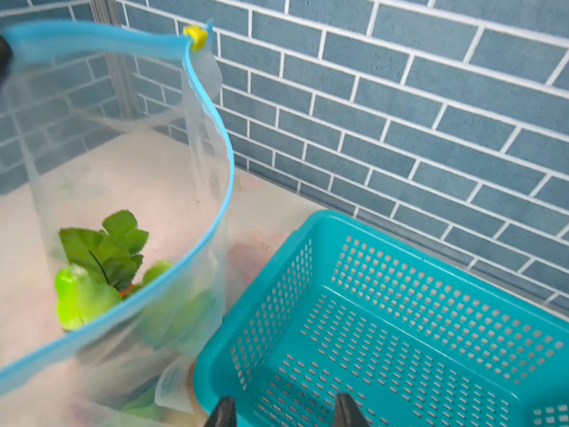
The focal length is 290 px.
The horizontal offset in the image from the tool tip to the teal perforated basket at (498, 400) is 0.27 m right.
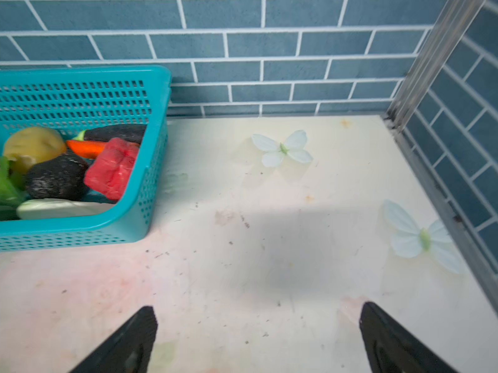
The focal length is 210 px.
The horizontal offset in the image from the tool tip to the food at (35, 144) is 0.31 m left.
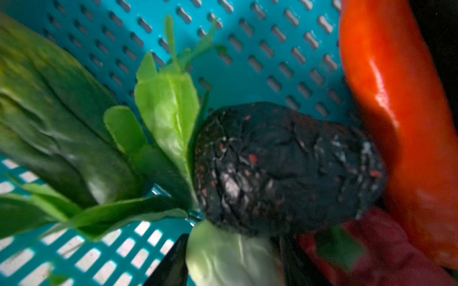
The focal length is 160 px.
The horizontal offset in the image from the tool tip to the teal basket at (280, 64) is 0.03 m right.
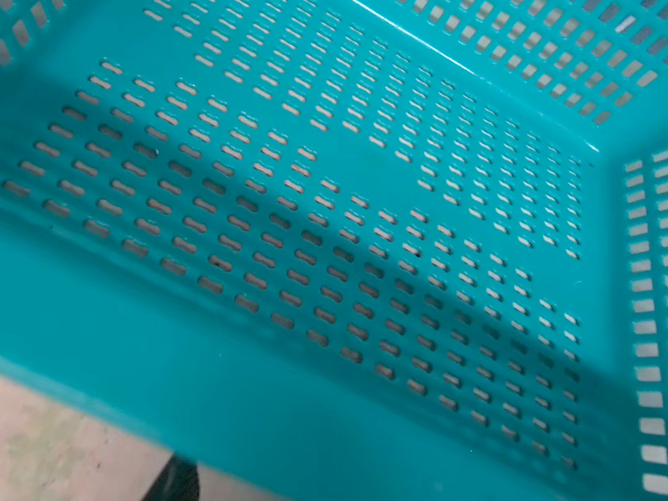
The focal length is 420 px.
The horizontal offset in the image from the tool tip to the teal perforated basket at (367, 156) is 0.04 m right.
